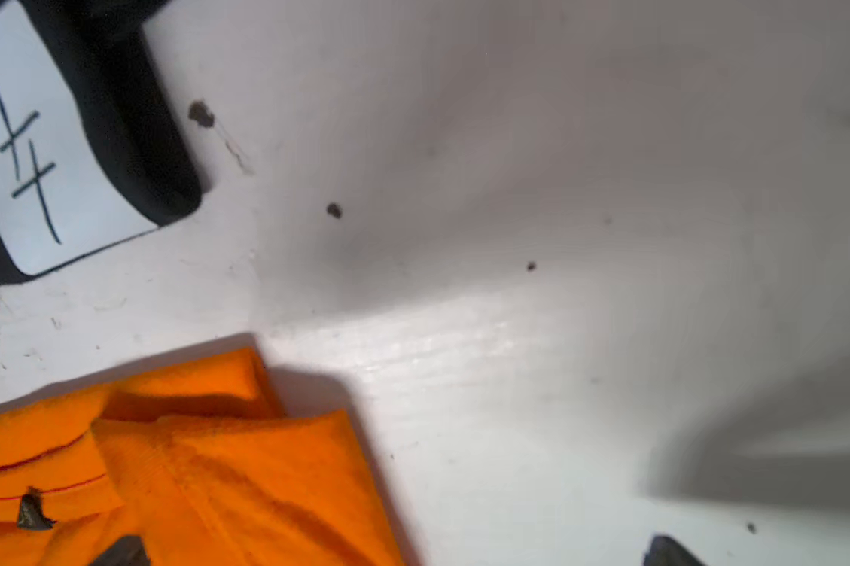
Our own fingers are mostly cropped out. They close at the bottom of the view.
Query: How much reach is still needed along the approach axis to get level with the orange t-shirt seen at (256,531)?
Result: 2.8 centimetres
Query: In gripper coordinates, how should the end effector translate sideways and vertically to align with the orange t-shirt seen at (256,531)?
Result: left: 3.7 centimetres and down: 2.8 centimetres
